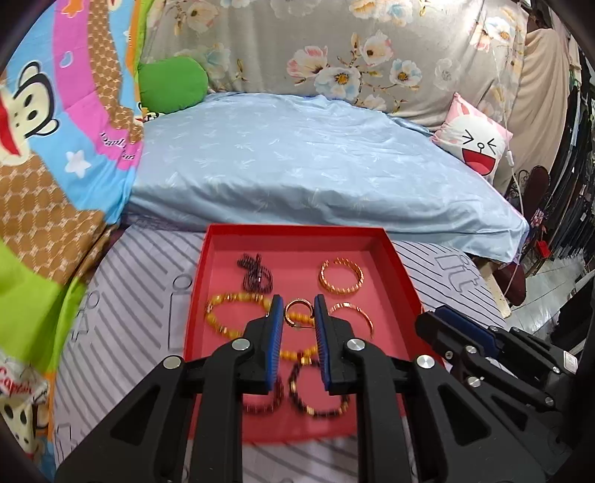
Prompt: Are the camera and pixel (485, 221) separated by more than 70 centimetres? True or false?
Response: False.

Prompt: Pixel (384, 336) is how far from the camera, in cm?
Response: 24.1

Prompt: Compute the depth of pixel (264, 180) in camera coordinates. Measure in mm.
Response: 385

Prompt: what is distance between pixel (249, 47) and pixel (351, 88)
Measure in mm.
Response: 524

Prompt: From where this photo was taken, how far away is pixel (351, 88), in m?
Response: 0.912

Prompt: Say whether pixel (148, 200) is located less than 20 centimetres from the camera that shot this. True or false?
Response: False.

